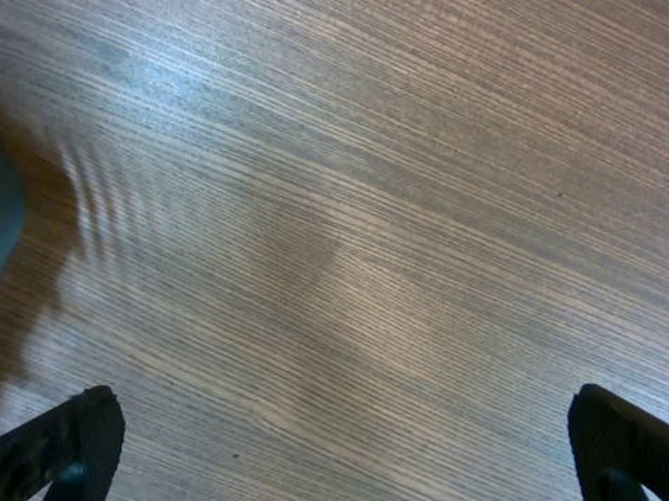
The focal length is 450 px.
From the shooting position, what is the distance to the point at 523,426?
233 mm

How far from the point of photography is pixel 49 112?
0.221 metres

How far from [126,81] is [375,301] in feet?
0.534

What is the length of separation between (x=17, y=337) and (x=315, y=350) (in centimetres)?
14.5

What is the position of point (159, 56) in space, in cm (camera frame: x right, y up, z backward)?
(-8.5, 9.5, -22.2)

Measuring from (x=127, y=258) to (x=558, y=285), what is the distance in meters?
0.219

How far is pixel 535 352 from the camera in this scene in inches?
9.15

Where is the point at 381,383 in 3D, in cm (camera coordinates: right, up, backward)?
(2.4, -6.8, -23.0)

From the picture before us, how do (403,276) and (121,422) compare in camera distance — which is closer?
(121,422)

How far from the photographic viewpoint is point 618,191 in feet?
0.759

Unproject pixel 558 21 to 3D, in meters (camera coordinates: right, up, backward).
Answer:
(0.115, 0.118, -0.228)

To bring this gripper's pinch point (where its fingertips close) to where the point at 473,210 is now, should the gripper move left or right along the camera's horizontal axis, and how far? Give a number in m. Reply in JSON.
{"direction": "right", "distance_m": 0.069}

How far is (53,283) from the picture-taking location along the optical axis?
0.731 ft

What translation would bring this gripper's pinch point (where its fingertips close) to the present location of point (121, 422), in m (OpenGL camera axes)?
(-0.048, -0.003, -0.004)

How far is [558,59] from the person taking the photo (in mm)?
228

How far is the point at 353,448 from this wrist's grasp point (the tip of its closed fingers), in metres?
0.151

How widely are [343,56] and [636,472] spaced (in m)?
0.207

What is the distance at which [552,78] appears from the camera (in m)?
0.229

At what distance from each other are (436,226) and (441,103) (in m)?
0.062

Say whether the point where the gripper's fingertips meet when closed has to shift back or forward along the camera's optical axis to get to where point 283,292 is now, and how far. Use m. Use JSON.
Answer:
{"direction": "forward", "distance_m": 0.132}

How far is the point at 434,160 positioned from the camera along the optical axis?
22.8cm

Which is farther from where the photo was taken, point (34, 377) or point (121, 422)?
point (34, 377)

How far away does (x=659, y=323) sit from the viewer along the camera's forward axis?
234 mm

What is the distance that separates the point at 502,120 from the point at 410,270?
9.0 cm

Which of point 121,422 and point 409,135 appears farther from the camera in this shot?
point 409,135
